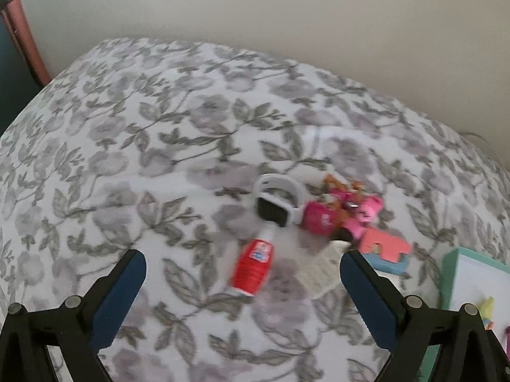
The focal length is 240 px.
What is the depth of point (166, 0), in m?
0.41
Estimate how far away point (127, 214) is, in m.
0.25
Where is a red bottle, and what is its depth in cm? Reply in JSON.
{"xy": [254, 263], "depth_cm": 20.7}
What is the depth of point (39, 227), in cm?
24.2
